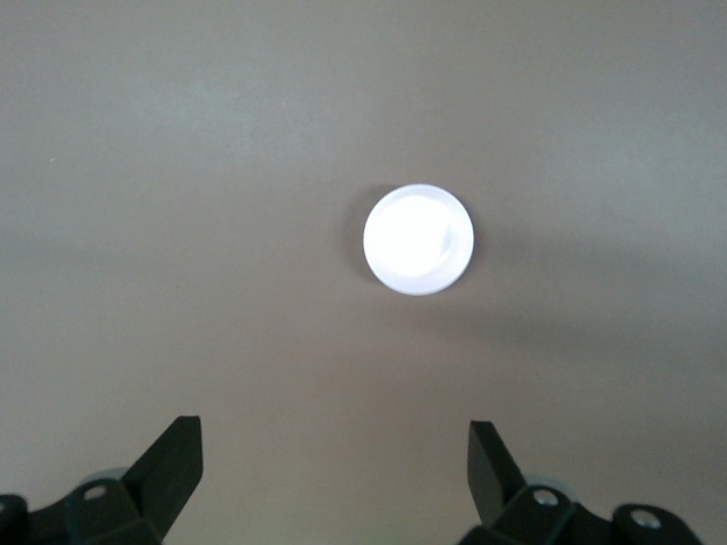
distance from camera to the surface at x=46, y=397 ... 60.3 cm
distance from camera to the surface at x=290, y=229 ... 54.2 cm
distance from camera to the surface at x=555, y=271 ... 53.8 cm
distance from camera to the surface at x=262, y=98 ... 51.2 cm
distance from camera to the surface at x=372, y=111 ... 51.0 cm
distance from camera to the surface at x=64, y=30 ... 50.6 cm
